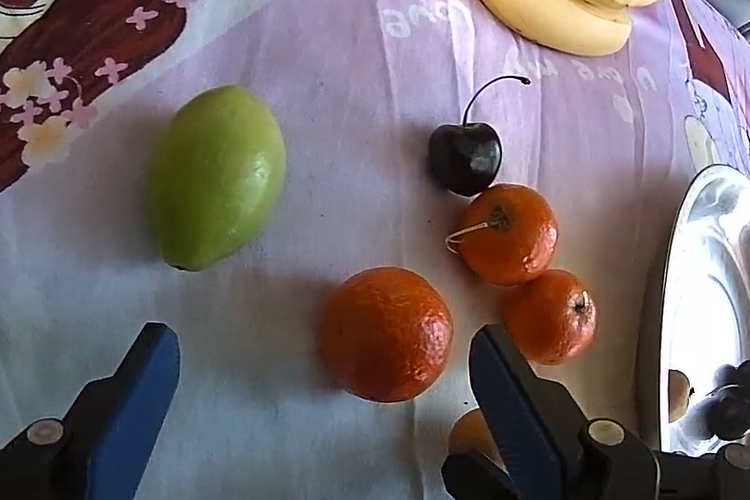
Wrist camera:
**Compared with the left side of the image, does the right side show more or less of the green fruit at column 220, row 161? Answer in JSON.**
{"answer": "less"}

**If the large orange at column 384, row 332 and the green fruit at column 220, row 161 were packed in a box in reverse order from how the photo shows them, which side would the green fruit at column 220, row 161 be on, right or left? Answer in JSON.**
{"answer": "right"}

